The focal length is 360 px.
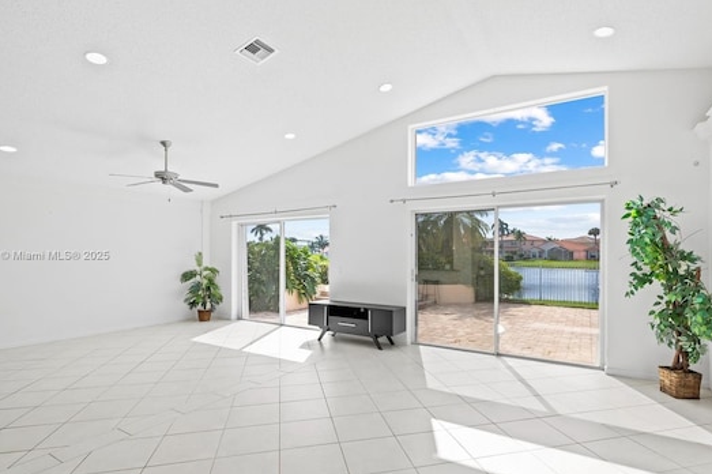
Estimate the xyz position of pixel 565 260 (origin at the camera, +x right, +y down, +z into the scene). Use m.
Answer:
(2.42, 0.28, 4.10)

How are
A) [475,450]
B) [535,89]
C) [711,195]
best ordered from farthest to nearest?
[535,89]
[711,195]
[475,450]

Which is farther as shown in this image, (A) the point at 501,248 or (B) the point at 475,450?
(A) the point at 501,248

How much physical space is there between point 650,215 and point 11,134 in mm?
6388

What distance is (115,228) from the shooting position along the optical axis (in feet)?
20.4

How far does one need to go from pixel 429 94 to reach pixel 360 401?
368cm

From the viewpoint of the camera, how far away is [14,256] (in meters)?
5.16

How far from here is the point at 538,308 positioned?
4247mm

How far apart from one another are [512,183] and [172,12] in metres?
3.68

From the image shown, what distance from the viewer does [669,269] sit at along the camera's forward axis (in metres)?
3.07

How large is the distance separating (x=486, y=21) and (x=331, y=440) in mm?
3583

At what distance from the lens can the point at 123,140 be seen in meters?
4.56

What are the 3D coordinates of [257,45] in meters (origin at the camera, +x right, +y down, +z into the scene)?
(-0.84, -1.64, 3.27)

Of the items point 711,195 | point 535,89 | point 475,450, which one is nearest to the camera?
point 475,450

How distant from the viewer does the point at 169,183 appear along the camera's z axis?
4.62m

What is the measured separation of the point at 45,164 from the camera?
496 cm

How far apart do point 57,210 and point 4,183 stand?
2.15 ft

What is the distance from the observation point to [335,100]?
173 inches

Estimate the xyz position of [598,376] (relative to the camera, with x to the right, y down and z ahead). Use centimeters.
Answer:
(251, 145, 360)

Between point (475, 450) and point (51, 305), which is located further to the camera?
point (51, 305)

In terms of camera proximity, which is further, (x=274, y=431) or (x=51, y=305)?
(x=51, y=305)

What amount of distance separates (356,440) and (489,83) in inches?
168

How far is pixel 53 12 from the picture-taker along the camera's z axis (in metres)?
2.61
